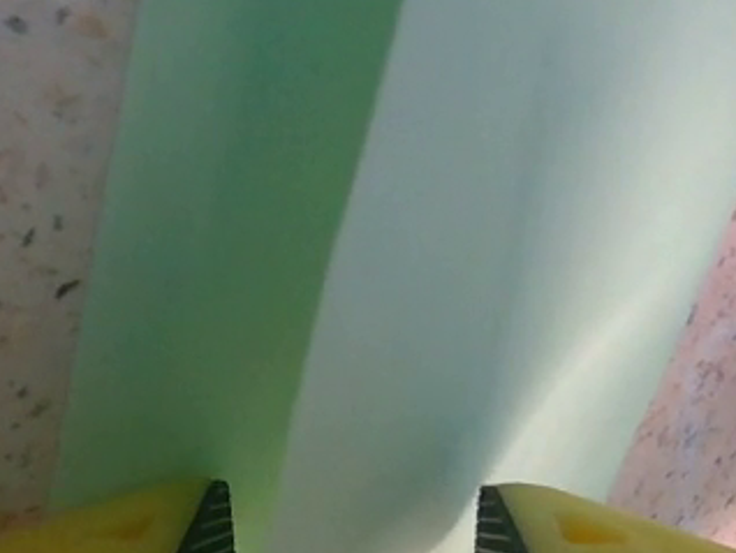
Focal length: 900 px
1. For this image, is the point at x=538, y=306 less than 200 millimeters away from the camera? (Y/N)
Y
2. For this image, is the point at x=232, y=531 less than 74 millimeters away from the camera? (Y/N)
N
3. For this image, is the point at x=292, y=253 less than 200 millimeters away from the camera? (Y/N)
Y
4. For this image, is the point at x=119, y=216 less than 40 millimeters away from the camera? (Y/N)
N
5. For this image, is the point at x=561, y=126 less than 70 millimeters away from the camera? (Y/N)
N
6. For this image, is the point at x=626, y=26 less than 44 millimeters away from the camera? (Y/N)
N
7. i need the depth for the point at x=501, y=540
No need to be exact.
Somewhere near 84 millimeters.
